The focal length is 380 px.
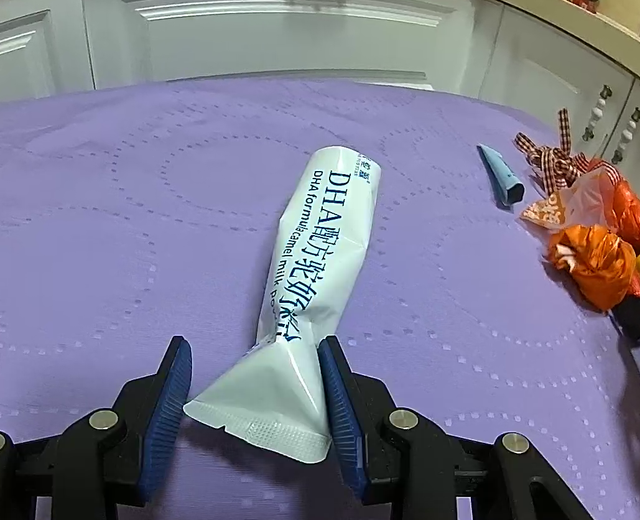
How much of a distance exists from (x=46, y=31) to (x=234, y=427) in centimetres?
61.4

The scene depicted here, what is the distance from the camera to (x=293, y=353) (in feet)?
0.340

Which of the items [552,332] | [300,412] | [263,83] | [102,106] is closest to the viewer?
[300,412]

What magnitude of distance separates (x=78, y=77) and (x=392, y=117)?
0.501 meters

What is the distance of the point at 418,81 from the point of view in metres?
0.797

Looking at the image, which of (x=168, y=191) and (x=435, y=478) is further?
(x=168, y=191)

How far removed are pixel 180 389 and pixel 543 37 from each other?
2.833 ft

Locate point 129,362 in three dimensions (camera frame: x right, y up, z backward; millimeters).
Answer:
(-73, -41, -132)

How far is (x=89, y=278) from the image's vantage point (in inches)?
6.08

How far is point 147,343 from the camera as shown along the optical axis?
5.50 inches

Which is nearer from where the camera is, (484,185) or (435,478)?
(435,478)

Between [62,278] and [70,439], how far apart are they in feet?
0.389

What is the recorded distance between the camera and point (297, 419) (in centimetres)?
9.6

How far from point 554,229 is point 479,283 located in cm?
8.8

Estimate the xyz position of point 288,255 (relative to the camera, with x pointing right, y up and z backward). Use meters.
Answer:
(-0.011, 0.002, -0.133)

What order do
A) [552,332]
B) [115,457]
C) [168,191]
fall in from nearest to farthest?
[115,457], [552,332], [168,191]

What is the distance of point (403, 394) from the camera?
5.69 inches

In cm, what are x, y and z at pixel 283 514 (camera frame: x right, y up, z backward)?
(-0.9, -8.4, -10.6)

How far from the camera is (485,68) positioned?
0.767m

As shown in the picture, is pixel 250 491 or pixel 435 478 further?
pixel 250 491

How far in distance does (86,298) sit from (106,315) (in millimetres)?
15

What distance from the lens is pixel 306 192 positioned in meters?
0.159

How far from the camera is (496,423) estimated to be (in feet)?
0.459
